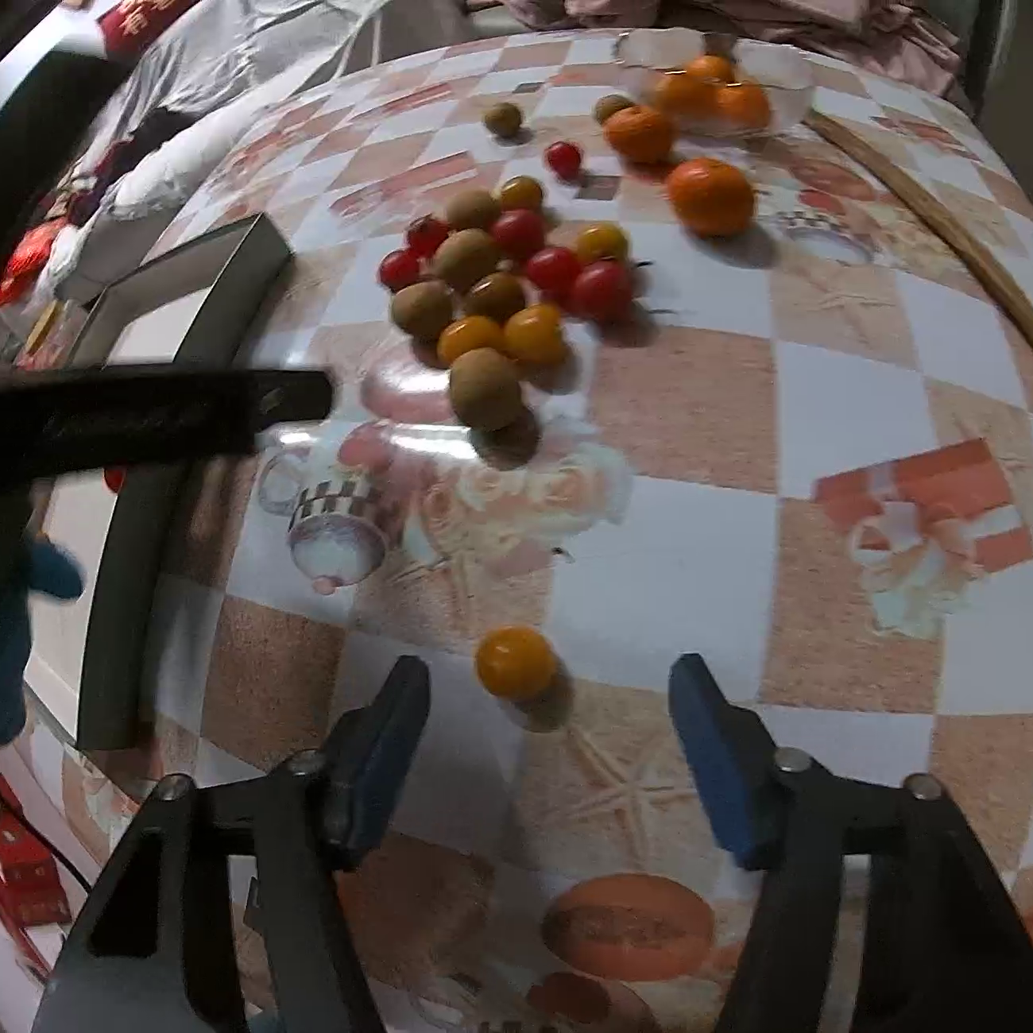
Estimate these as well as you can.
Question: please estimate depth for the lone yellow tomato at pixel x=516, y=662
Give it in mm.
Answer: Looks like 123 mm.

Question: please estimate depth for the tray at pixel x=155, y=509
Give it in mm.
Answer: Looks like 168 mm.

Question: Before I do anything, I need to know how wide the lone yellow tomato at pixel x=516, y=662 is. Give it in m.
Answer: Just about 0.023 m.

